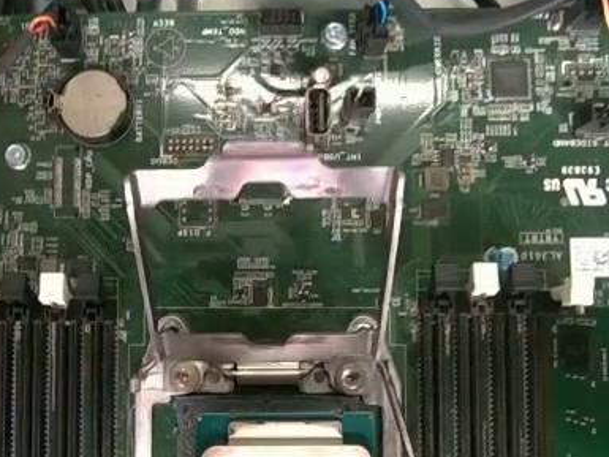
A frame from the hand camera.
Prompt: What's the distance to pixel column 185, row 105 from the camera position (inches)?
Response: 7.3 inches.

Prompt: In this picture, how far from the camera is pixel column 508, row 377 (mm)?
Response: 179 millimeters.

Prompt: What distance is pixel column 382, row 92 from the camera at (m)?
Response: 0.190 meters.

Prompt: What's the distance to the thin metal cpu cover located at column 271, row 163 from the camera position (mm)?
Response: 183 millimeters.

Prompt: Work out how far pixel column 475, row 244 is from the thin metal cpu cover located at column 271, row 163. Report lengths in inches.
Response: 2.5 inches.

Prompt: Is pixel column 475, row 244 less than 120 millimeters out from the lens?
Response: No.

